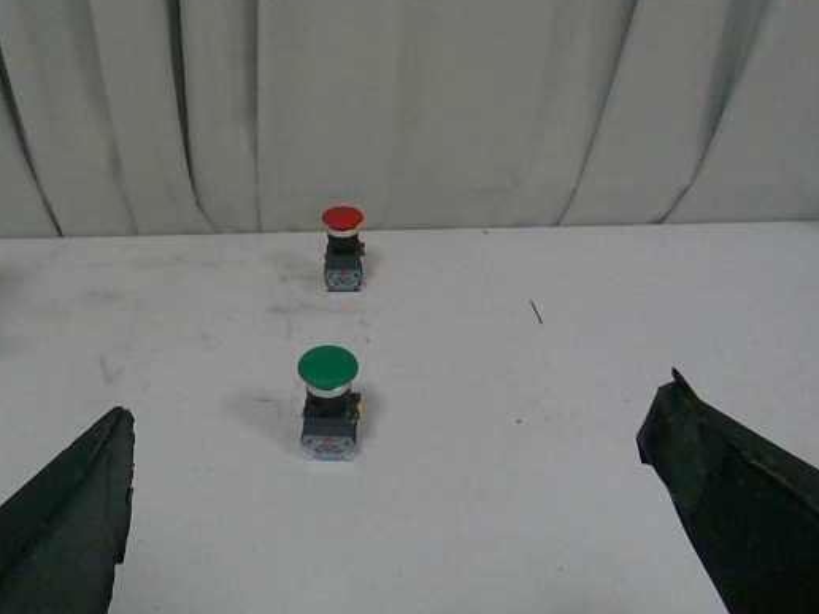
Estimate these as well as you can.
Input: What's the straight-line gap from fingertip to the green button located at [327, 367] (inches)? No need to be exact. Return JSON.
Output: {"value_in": 12}
